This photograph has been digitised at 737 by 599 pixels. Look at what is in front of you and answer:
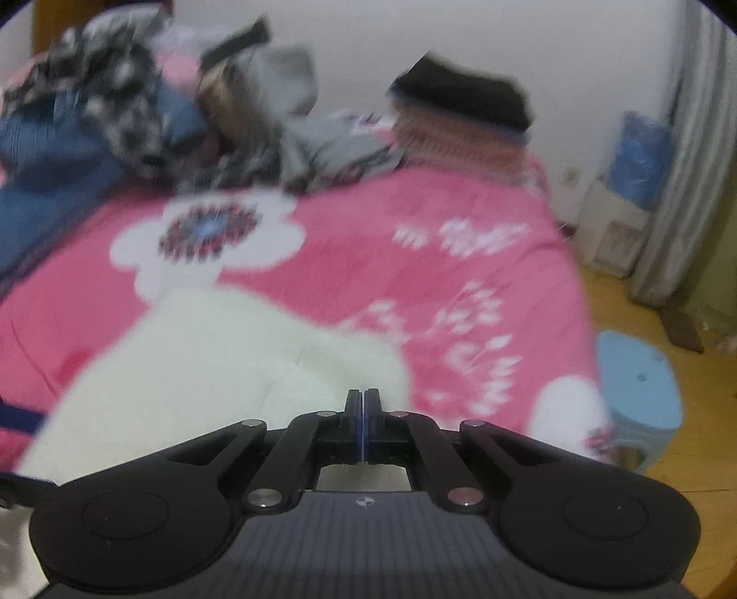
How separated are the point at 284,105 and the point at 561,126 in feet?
4.361

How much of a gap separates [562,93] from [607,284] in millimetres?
884

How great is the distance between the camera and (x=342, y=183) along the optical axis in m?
0.468

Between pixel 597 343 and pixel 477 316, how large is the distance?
50.0cm

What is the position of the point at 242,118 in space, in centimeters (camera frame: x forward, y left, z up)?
(47.6, 20.3, 32.6)

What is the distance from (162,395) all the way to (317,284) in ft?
0.574

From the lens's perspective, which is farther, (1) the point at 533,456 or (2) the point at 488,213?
(2) the point at 488,213

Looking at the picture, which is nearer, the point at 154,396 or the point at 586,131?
the point at 154,396

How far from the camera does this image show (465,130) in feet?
1.612

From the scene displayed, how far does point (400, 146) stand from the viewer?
0.553 m

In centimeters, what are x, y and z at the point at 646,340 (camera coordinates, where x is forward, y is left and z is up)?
(101.6, -111.1, -10.0)

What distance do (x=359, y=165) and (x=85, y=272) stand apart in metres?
0.408

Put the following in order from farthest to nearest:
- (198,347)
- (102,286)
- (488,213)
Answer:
1. (488,213)
2. (102,286)
3. (198,347)

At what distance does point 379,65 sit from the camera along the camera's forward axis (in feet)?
4.097

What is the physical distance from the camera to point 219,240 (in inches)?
14.17

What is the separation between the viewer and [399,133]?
21.46 inches

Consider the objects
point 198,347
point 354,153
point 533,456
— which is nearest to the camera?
point 533,456

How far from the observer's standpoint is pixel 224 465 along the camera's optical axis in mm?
66

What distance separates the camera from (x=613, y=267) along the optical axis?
51.10 inches

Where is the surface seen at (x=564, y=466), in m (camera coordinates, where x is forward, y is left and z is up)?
(0.060, -0.043, -0.033)

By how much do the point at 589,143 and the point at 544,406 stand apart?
1568 millimetres

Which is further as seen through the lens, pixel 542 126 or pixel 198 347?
pixel 542 126

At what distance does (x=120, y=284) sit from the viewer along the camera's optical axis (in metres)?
0.299
